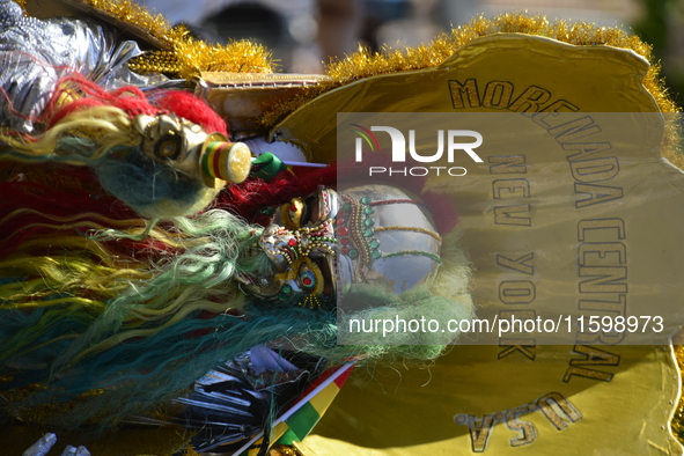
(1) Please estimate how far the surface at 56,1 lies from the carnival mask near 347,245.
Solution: 0.7 m
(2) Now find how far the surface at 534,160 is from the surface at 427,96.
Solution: 0.2 m
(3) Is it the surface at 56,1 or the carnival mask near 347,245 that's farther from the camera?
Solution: the surface at 56,1
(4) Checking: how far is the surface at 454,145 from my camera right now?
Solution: 1.3 m
